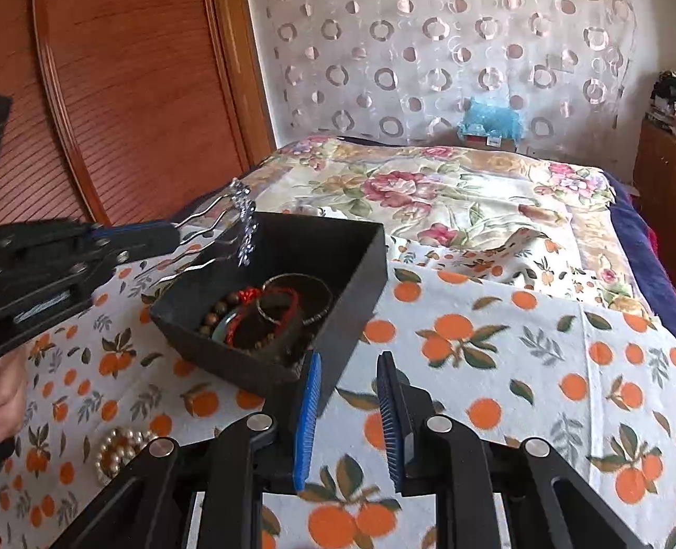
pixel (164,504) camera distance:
2in
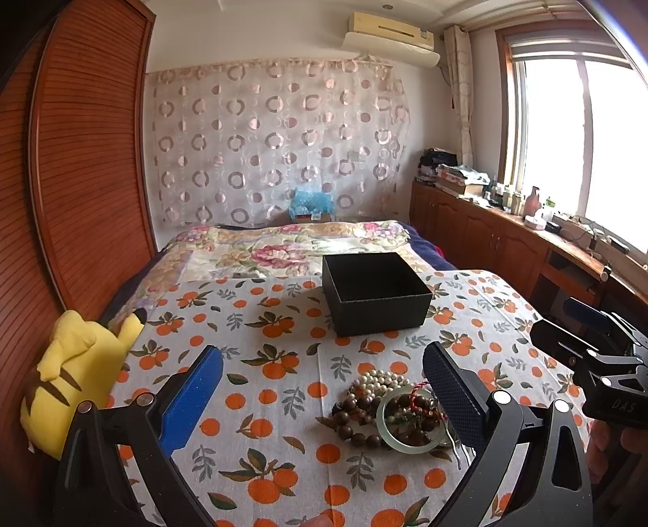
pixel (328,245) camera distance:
52in
